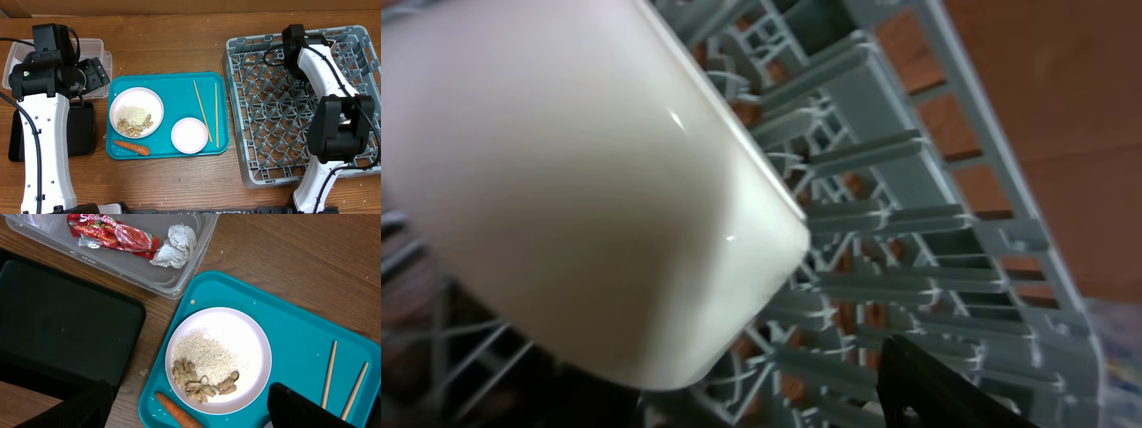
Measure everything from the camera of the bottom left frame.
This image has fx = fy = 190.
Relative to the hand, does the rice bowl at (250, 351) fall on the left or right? right
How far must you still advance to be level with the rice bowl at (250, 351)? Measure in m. 0.22 m
